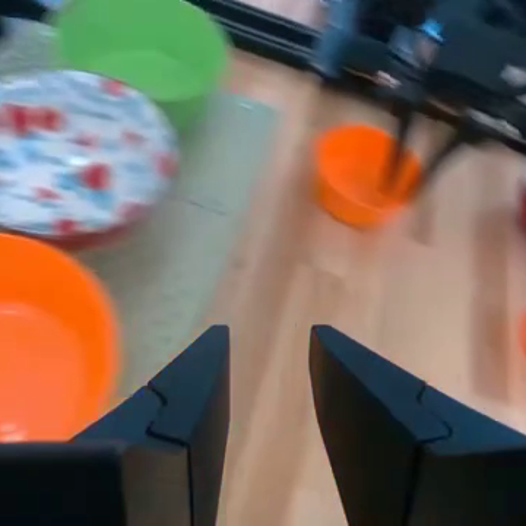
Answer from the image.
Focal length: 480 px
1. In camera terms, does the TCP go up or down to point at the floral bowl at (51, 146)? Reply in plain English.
Up from the camera's view.
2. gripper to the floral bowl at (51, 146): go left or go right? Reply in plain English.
I'd say left.
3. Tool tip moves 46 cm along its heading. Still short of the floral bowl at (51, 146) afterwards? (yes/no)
no
